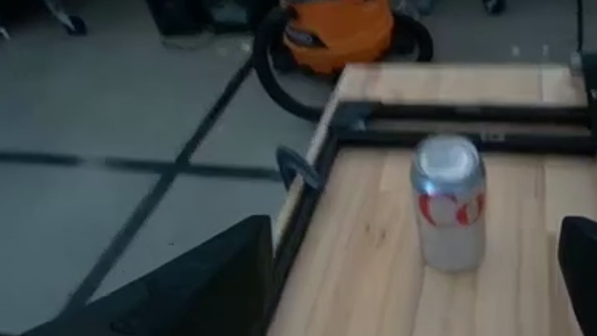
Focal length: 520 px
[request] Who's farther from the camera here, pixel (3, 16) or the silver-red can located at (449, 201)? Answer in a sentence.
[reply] Out of pixel (3, 16) and the silver-red can located at (449, 201), the one further from the camera is pixel (3, 16).
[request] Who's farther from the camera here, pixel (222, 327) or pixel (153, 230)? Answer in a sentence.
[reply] Out of pixel (222, 327) and pixel (153, 230), the one further from the camera is pixel (153, 230).
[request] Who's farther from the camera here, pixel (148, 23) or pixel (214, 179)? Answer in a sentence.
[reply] Out of pixel (148, 23) and pixel (214, 179), the one further from the camera is pixel (148, 23).
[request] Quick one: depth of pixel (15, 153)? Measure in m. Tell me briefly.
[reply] The depth of pixel (15, 153) is 2.55 metres.
